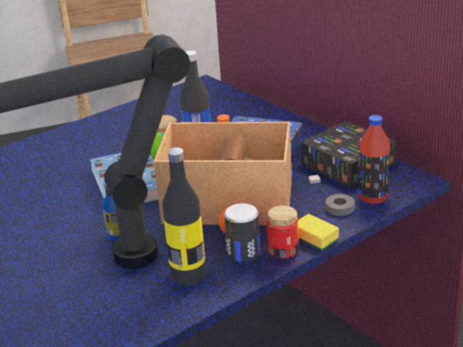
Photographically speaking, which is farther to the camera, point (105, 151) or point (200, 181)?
point (105, 151)

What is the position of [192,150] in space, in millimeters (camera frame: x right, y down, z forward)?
(-98, -58, 2013)

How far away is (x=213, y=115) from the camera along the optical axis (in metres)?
2.41

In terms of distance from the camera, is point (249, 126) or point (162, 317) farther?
point (249, 126)

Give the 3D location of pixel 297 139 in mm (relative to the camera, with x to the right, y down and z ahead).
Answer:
(180, -94, 2173)

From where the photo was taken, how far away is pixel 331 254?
178.0 cm

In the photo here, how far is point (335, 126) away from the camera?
2136 millimetres

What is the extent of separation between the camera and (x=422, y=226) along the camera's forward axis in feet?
7.28

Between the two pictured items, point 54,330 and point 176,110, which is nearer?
point 54,330

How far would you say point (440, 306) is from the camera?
89.60 inches

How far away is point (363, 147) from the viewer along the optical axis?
6.114 ft

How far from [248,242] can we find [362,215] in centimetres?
32.0

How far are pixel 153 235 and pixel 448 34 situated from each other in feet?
2.79

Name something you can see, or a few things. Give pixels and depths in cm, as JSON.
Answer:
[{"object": "cup", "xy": [234, 148], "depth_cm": 188.8}, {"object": "sponge", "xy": [317, 232], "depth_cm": 176.5}]

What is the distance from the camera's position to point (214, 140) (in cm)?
199.2

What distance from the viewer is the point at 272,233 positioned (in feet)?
5.63

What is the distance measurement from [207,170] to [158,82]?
0.30 meters

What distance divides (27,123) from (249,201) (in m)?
2.54
